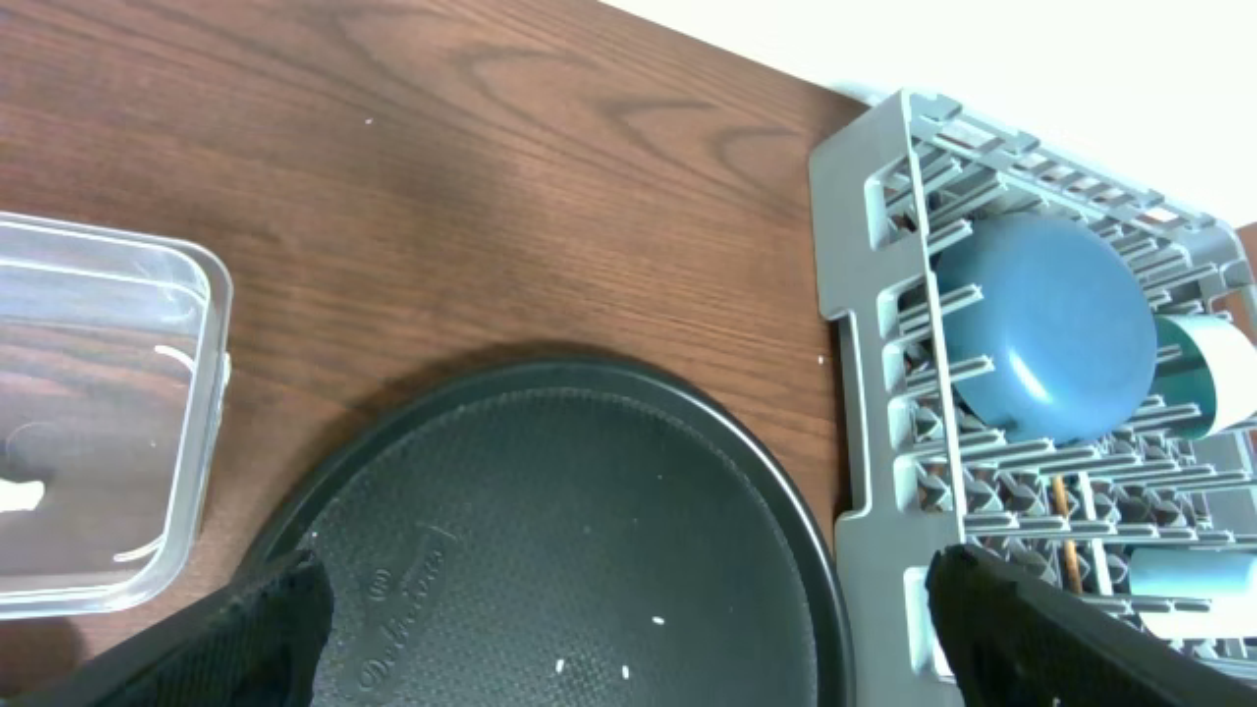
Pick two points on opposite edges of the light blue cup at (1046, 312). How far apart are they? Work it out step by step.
Physical size: about 17.2 cm
Edge pixels: (1033, 217), (1066, 441)
Apparent size = sqrt((1066 - 1033)^2 + (441 - 217)^2) = 226 px
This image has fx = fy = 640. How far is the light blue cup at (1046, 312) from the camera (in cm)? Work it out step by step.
Depth = focal length * physical size / apparent size = 640 * 17.2 / 226 = 48.7 cm
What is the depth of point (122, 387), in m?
0.298
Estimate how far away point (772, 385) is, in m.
0.469
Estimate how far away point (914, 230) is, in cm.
47.3
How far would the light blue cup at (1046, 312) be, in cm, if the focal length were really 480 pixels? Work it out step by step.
Depth = focal length * physical size / apparent size = 480 * 17.2 / 226 = 36.5 cm
